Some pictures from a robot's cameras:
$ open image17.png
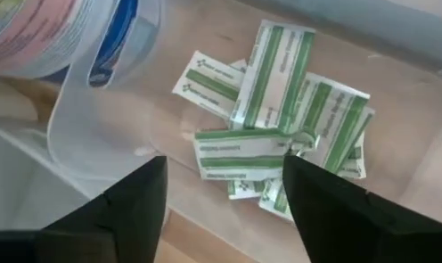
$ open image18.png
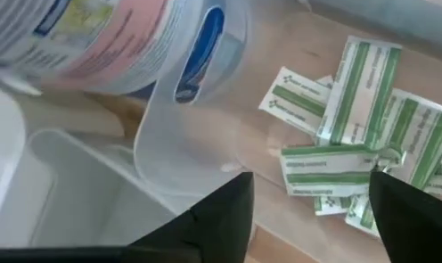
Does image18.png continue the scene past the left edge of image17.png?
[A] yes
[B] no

A

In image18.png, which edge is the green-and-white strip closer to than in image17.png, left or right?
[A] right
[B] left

A

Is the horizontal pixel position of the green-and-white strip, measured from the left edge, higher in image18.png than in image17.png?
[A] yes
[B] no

A

